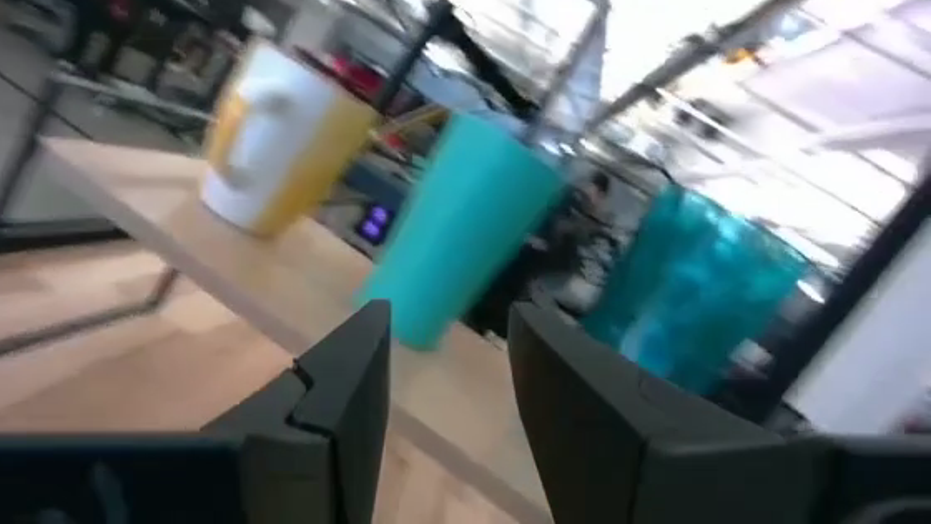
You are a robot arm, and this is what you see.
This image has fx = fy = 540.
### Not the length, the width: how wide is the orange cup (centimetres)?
8.1cm

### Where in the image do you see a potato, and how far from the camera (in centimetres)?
I can't answer that: there isn't a potato in the photo.

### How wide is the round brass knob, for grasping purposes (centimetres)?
I don't see the round brass knob anywhere in the frame.

